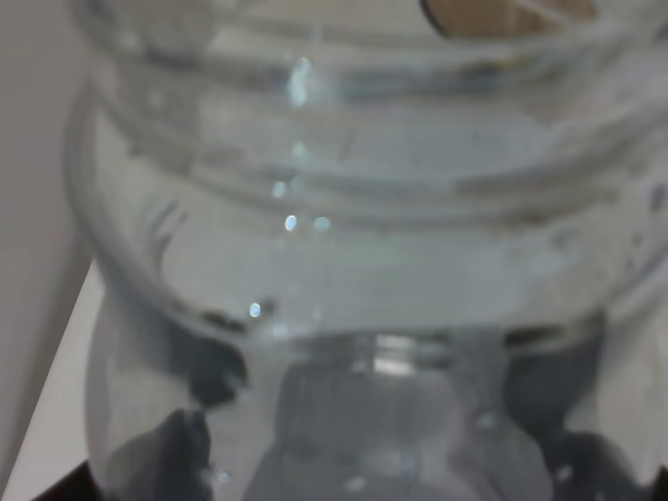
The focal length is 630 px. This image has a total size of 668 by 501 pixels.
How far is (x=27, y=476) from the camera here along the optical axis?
327 millimetres

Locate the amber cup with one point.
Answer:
(501,14)

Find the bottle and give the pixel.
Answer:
(355,262)

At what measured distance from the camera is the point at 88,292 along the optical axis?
0.306m

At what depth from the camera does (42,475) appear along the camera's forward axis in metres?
0.321
